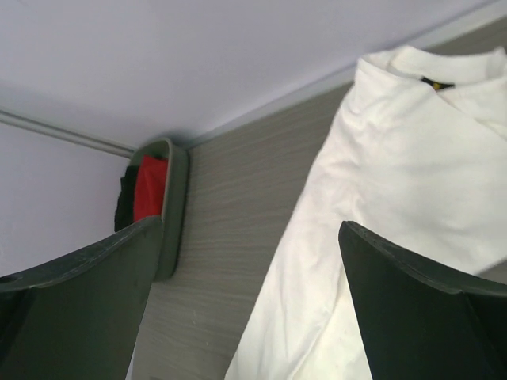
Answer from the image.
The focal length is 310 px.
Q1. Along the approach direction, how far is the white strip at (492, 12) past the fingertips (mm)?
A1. 292

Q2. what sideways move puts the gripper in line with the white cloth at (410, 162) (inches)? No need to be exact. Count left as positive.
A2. -7

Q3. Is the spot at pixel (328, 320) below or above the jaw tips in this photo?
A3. below

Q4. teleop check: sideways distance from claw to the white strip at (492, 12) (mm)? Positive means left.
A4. -267

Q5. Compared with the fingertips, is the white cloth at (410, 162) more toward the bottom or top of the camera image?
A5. top

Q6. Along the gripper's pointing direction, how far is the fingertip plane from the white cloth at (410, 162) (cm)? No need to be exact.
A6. 17

